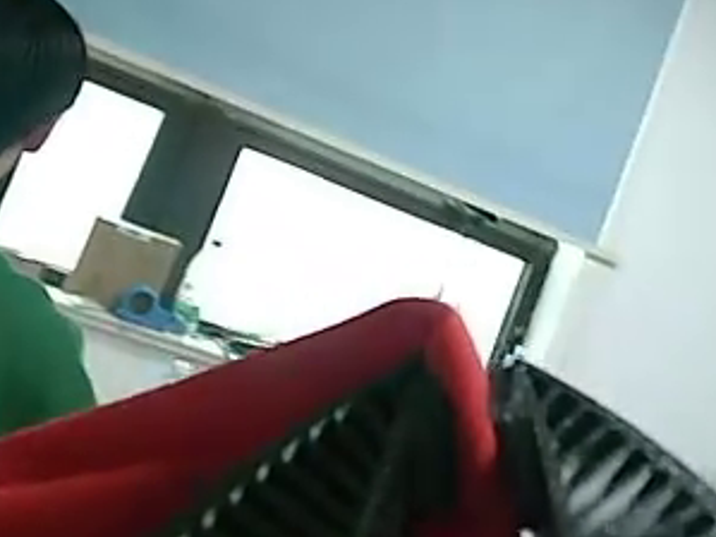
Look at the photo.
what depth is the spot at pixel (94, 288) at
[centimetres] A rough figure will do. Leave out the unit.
239
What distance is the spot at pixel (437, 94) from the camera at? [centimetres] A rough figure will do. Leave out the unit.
258
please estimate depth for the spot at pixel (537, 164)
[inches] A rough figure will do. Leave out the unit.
105
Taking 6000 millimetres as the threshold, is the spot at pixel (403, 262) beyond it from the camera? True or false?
false
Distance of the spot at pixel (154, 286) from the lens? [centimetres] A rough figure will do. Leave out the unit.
241
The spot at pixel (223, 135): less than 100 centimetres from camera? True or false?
false
